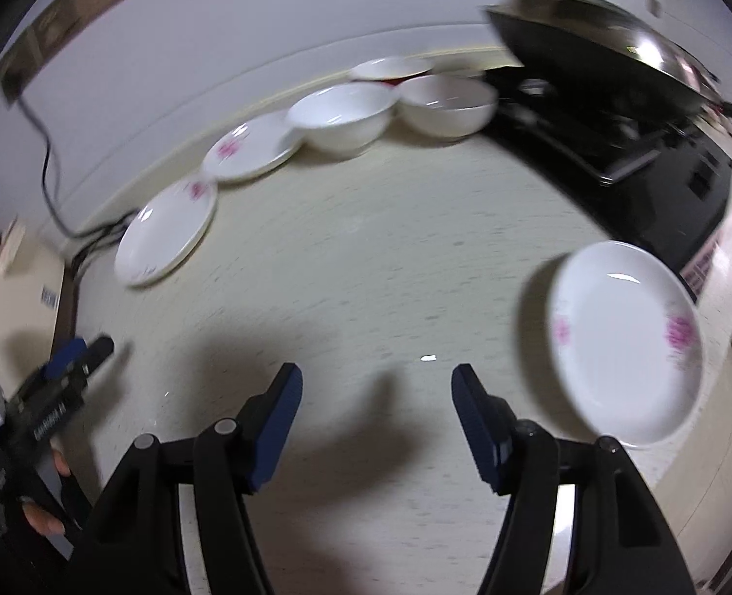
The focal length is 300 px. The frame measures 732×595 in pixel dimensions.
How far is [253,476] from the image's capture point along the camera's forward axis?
6.4 cm

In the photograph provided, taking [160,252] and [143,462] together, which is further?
[160,252]

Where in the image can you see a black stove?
(617, 149)

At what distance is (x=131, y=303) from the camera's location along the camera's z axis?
0.297 meters

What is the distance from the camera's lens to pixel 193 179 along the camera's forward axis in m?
0.355

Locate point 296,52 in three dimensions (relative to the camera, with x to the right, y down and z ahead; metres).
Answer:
(-0.100, -0.338, 0.301)

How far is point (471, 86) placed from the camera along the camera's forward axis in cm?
27.4

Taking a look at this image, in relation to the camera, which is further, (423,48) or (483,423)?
(423,48)

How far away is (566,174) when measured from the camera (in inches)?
9.43

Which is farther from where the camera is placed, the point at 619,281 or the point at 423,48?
the point at 423,48

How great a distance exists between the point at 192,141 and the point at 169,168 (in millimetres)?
53

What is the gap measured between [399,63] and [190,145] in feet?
1.124

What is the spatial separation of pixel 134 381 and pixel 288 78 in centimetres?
43.0

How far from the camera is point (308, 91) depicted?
1.168 ft

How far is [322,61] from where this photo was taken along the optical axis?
32.6 cm

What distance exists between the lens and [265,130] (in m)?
0.375

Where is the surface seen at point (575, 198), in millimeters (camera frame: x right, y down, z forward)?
(201, -97, 224)

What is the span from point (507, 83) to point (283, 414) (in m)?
0.393
